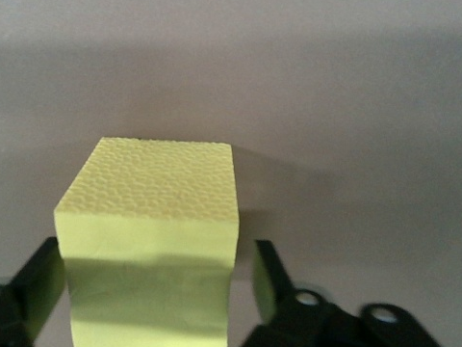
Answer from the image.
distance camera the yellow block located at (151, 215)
11.9 cm
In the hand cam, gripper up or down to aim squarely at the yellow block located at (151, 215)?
up
